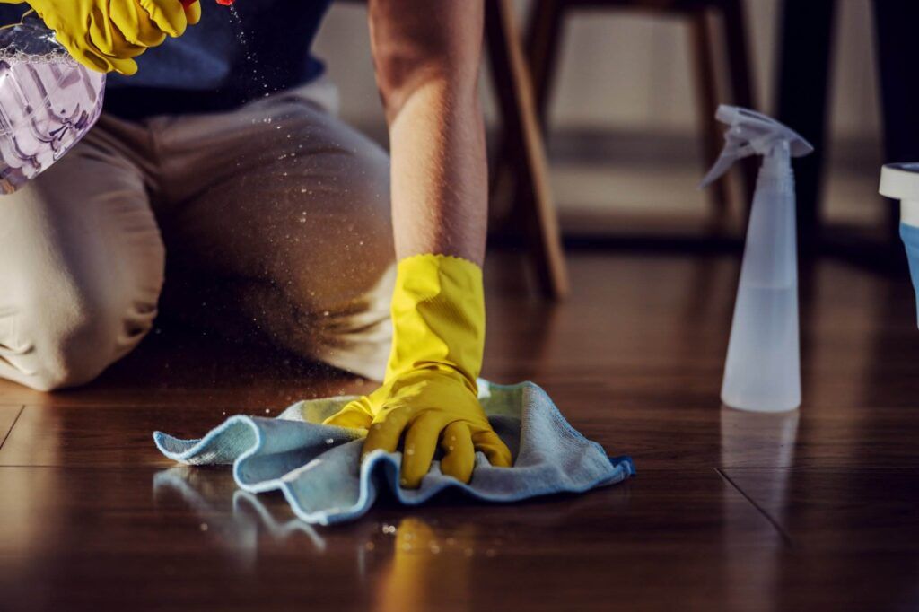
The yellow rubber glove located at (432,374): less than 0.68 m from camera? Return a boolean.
false

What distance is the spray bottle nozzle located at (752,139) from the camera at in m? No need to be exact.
1.6

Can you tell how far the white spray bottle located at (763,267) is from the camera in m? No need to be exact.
1.6

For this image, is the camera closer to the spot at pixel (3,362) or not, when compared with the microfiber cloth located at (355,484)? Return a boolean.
false

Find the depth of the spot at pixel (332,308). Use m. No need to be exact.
1.7

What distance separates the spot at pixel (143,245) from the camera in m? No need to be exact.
1.7

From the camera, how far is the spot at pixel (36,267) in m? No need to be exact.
1.6

